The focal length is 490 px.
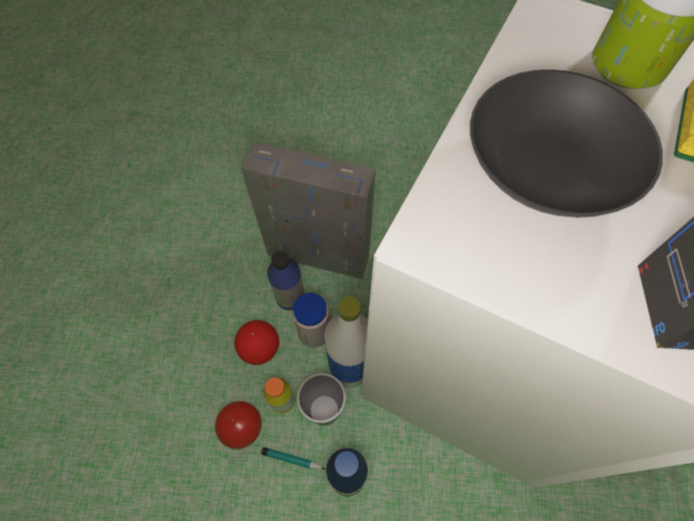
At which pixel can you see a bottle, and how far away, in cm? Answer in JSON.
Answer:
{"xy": [347, 471], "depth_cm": 62.4}

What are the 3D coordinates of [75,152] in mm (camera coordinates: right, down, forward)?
(-635, -253, 1157)

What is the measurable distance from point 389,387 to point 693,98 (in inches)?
20.12

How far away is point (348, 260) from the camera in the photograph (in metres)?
0.946

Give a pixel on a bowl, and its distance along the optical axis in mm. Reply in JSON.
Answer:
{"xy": [566, 143], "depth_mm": 466}

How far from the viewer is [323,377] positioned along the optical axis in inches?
31.98

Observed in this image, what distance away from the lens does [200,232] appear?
1055mm

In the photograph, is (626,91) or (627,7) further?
(626,91)

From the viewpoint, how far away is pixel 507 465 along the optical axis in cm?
78.3

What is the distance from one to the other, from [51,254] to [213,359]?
1.409 feet

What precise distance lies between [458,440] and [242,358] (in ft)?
1.293

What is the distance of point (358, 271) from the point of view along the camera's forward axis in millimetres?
974

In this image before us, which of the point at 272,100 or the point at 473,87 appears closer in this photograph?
the point at 473,87

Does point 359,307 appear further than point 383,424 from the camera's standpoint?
No

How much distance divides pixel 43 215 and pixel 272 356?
0.621 metres

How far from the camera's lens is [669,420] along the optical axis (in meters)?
0.397

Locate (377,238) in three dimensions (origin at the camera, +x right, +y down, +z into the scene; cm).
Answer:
(6.5, -4.7, 104.6)

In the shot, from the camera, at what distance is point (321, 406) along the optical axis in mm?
882

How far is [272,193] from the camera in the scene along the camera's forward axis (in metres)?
0.807

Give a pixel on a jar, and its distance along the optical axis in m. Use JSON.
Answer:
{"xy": [310, 319], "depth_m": 0.825}
